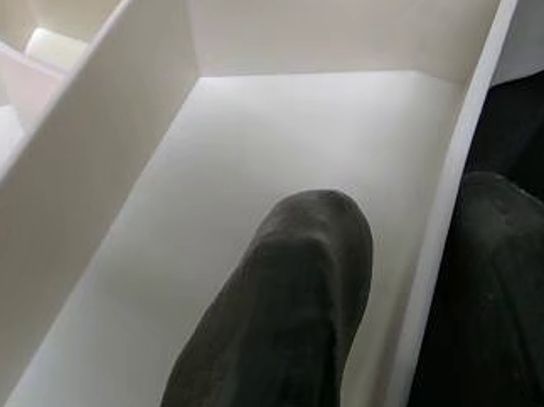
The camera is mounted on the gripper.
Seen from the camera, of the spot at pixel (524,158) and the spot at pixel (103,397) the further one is the spot at pixel (524,158).
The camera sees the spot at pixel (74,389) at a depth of 126 millimeters.
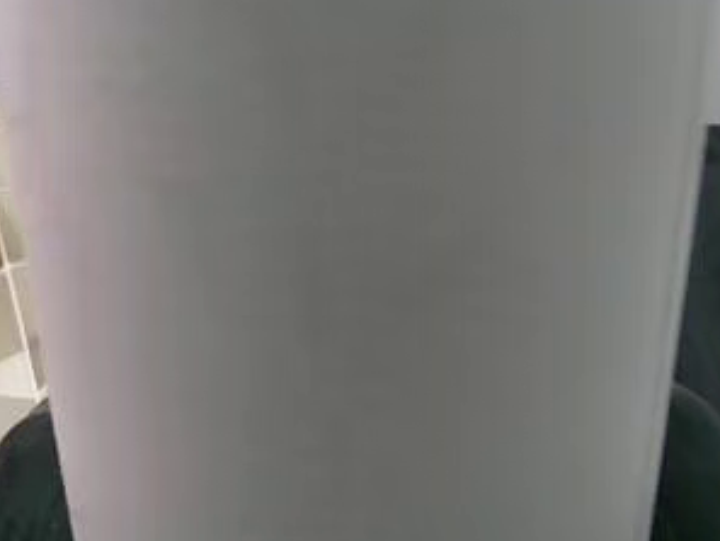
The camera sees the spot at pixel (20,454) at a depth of 68 millimeters.
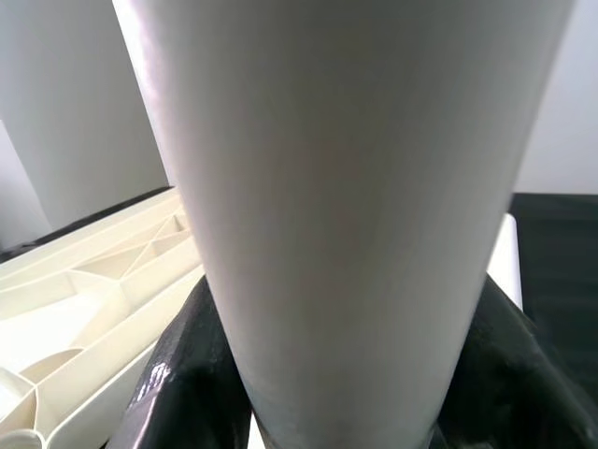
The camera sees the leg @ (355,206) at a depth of 47 millimeters.
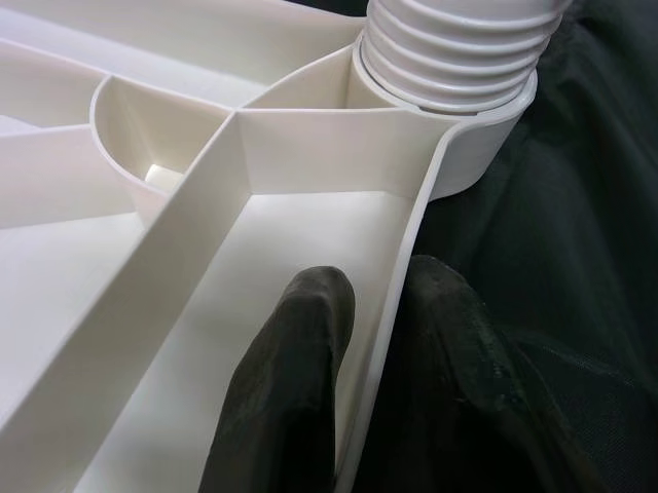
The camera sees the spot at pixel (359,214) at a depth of 152 millimeters.
